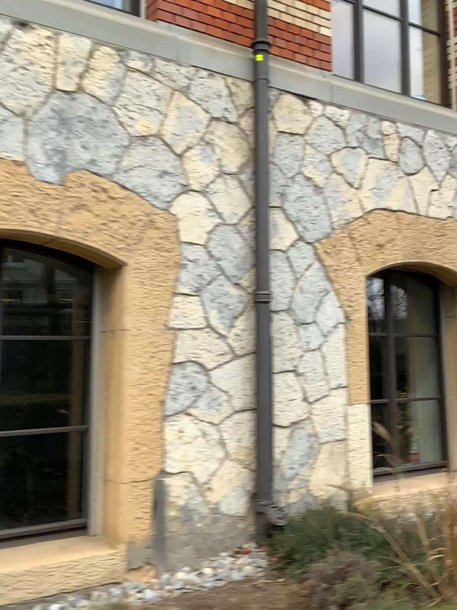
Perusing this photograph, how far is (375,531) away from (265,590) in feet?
2.19

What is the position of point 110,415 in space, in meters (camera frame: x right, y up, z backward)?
(-0.71, -0.66, -4.31)

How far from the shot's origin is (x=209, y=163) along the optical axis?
182 inches

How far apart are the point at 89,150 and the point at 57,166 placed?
238 millimetres

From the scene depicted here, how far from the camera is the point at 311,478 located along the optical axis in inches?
196

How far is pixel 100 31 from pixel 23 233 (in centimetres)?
137

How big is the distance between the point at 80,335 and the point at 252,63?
218cm

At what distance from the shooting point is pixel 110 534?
4.27 m

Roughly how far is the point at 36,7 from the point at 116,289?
5.61 ft

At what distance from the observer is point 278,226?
487 cm

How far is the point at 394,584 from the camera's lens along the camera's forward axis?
369 centimetres

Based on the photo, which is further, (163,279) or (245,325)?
(245,325)

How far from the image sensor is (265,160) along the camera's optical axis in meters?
4.78

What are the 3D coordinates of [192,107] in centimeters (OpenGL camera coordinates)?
(-24, 130, -457)

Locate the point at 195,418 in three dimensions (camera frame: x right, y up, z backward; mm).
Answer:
(-201, -705, -4458)

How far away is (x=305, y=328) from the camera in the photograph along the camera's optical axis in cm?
500

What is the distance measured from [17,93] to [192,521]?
272 cm

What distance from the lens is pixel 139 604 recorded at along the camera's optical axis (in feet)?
12.3

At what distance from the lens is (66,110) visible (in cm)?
409
